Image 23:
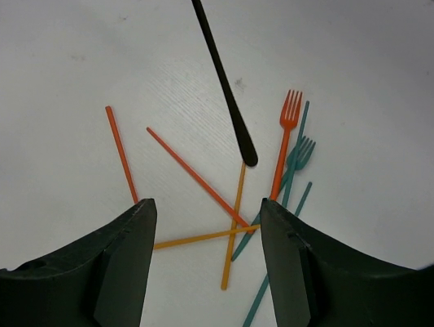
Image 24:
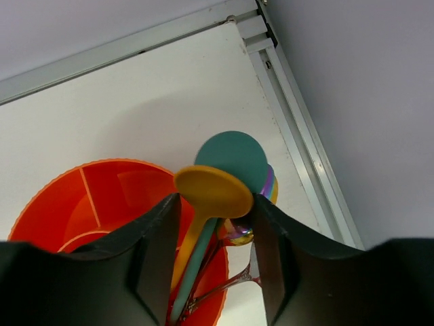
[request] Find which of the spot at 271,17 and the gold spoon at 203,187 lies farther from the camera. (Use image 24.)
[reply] The spot at 271,17.
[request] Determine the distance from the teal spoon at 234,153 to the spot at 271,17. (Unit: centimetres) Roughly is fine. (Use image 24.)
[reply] The distance is about 24cm.
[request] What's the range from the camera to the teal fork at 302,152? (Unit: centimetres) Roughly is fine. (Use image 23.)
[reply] Maybe 40cm.
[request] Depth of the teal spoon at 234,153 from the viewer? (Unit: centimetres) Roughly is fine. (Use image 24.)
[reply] 13cm, roughly.
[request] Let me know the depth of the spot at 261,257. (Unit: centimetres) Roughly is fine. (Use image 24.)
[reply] I'd estimate 11cm.
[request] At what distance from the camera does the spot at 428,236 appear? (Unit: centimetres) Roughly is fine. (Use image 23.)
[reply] The camera is 38cm from the spot at 428,236.
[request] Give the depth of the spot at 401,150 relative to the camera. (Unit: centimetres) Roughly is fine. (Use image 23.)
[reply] Somewhere near 40cm.
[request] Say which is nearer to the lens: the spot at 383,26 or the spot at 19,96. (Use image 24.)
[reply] The spot at 383,26, I think.
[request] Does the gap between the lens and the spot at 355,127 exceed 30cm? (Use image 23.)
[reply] Yes.
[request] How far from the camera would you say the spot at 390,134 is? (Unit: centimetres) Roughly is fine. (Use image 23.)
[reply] Roughly 40cm.
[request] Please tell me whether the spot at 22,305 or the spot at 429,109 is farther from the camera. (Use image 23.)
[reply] Farther: the spot at 429,109
